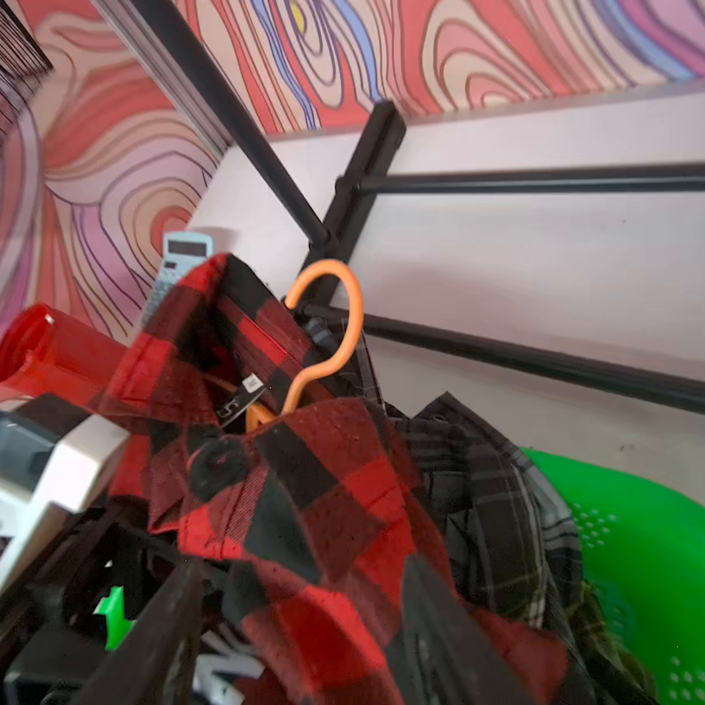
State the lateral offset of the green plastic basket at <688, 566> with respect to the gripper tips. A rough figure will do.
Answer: Right by 0.17 m.
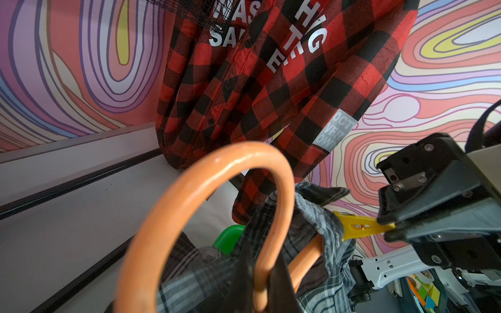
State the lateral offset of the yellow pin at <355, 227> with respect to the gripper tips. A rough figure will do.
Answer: Right by 0.09 m.
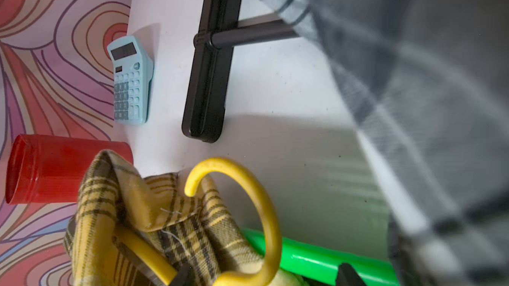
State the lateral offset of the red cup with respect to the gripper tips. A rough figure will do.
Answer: Left by 0.33 m.
